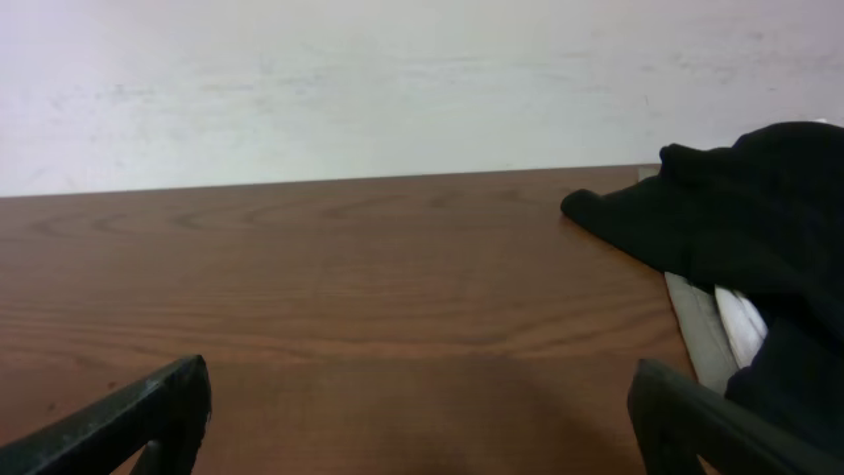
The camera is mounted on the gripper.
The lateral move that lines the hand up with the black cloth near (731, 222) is twenty-nine centimetres to the right.
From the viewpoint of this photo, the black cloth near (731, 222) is thirty-nine centimetres away.
